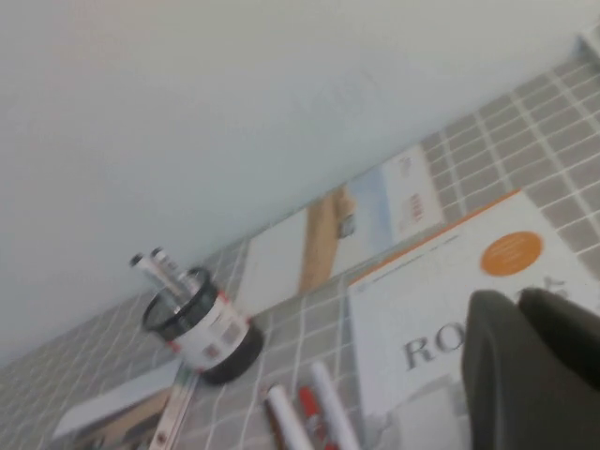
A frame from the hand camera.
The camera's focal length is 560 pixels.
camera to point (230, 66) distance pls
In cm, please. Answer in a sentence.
The distance from the camera to point (230, 66) is 74.2 centimeters.
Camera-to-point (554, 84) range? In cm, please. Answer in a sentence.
In this image, the depth of point (554, 84) is roughly 67.3 centimeters.
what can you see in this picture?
there's a black and white holder with pens in it, some loose white and red pens or markers, several printed cards or sheets, a patterned surface, a plain grey wall and a dark gripper part.
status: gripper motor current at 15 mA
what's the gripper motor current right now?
15 mA
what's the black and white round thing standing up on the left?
it's a cup-like holder with white pens or markers in it.
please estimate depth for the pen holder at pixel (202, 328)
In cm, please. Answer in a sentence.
Looking through the camera, the pen holder at pixel (202, 328) is about 55.0 centimeters away.
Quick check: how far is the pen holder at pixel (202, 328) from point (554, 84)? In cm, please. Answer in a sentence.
A string stretched from the pen holder at pixel (202, 328) to point (554, 84) would measure 49.3 centimeters.
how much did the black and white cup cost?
i can't tell its price from a photo.
